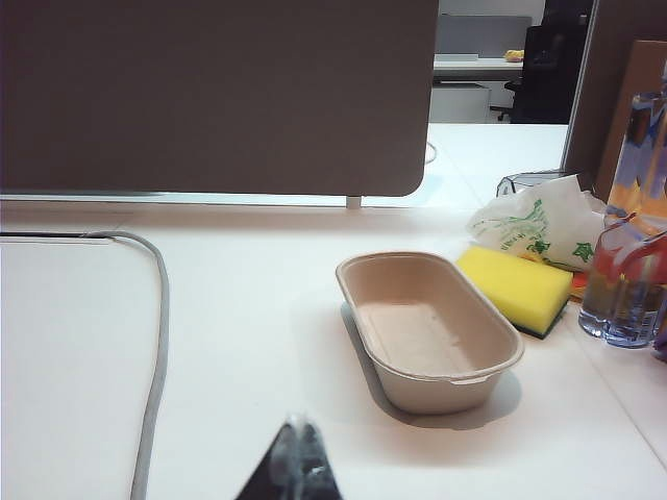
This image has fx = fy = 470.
what depth is the yellow sponge at <517, 286> at
(a) 11.3 centimeters
(b) 41.9 centimeters
(c) 21.8 centimeters
(d) 5.9 centimeters
(b) 41.9 centimeters
what depth is the plastic bag at <525, 235> at
(a) 28.1 centimeters
(b) 49.7 centimeters
(b) 49.7 centimeters
How far does the camera sit from the beige tray at <428, 328>?
(a) 41.5 centimeters
(b) 82.2 centimeters
(a) 41.5 centimeters
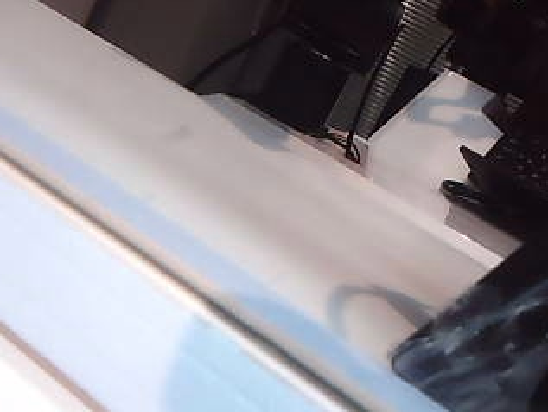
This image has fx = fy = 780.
what depth is point <426, 388> at
(a) 10.0 centimeters
(b) 6.9 centimeters
(a) 10.0 centimeters
what depth is point <168, 293> at
(a) 4.2 centimeters
(b) 2.6 centimeters
(c) 10.6 centimeters
(d) 6.7 centimeters
(c) 10.6 centimeters
How far does the camera sit from point <161, 255>?
(a) 5.5 centimeters
(b) 21.9 centimeters
(c) 11.0 centimeters
(d) 43.8 centimeters
(c) 11.0 centimeters
